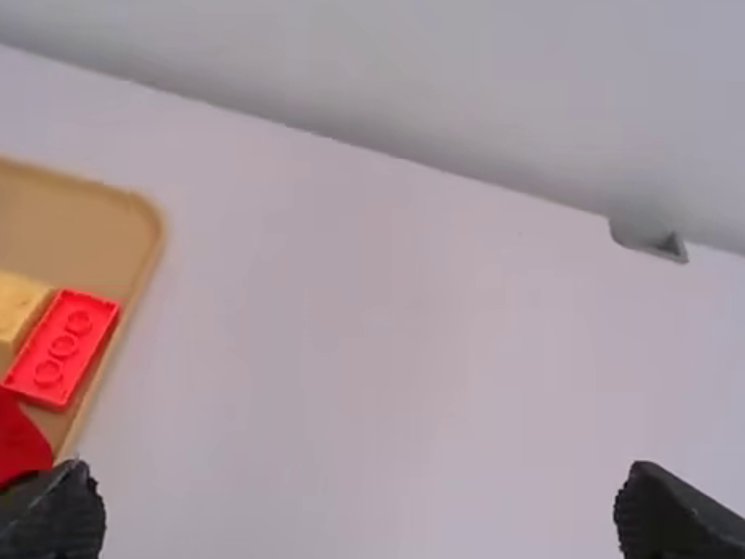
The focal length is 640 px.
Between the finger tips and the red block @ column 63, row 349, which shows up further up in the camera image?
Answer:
the red block @ column 63, row 349
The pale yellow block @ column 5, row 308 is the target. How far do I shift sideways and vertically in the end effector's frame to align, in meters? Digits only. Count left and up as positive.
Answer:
+0.172, -0.082
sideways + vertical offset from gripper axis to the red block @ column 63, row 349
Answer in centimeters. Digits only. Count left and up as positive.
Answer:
+14.4, -10.3
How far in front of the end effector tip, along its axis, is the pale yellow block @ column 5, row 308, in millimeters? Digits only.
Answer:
201
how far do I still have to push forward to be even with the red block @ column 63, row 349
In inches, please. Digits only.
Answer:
7.7
